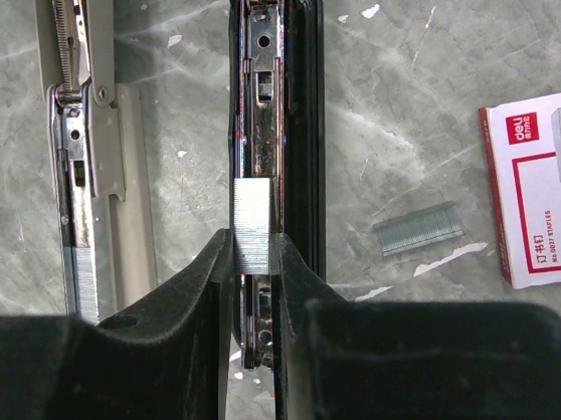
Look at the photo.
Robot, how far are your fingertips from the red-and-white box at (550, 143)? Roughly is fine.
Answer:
About 108mm
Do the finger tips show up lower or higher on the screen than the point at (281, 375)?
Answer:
Higher
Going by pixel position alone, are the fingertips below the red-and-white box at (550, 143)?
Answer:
Yes
